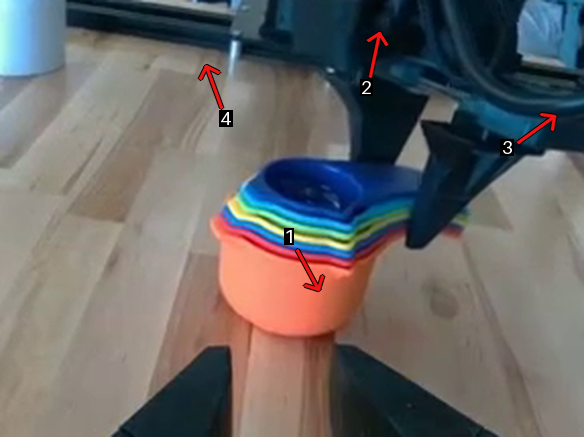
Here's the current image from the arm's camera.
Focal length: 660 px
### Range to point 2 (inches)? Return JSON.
{"result_in": 11.5}

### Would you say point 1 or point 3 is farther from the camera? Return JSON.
{"result": "point 1"}

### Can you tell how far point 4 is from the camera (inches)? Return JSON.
{"result_in": 26.9}

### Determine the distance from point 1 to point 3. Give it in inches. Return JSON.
{"result_in": 4.9}

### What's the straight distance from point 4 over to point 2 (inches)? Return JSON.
{"result_in": 16.5}

